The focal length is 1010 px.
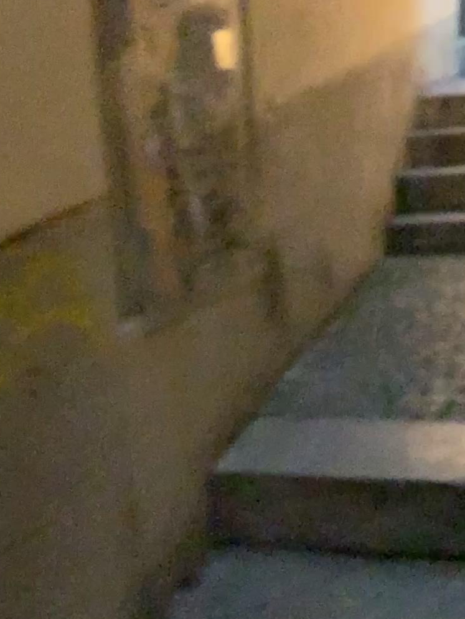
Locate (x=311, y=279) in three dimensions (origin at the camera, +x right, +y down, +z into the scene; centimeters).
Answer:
(28, -10, 352)

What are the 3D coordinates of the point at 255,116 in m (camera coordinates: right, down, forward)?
(0.07, -0.55, 2.93)

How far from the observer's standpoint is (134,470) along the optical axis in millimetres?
2011

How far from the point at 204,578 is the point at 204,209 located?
35.1 inches

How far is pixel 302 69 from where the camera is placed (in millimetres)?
3491

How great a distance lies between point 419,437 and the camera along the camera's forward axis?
2.31 meters

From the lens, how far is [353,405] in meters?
2.58

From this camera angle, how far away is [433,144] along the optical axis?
499 centimetres

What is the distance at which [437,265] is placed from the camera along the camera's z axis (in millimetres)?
4117

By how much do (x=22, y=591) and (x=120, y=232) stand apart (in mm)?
719

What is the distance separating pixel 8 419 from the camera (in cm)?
152

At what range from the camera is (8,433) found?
5.00 ft

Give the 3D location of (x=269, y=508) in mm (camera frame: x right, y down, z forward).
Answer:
(79, 422, 2125)

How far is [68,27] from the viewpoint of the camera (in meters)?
1.75

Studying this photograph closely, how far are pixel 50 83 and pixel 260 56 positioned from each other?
4.58 feet
